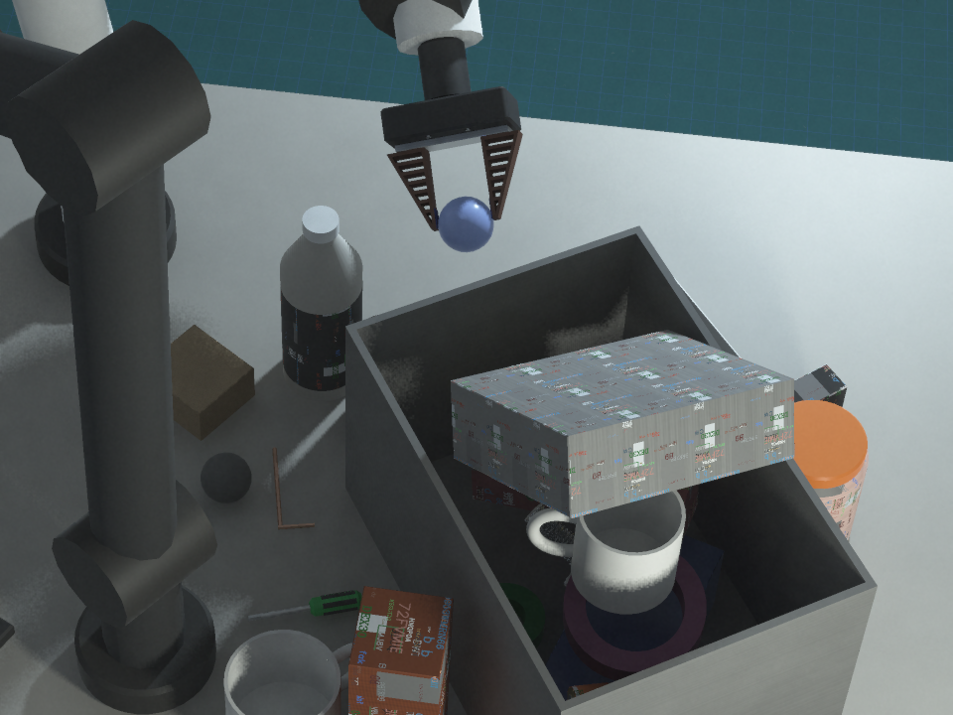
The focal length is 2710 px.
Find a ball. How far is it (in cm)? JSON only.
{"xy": [225, 478], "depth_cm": 225.1}
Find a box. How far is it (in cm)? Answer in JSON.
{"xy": [621, 421], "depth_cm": 195.2}
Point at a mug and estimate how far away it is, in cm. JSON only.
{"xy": [285, 675], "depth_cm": 216.6}
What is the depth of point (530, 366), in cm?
208.0
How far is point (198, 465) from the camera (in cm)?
230.5
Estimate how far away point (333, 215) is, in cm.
221.7
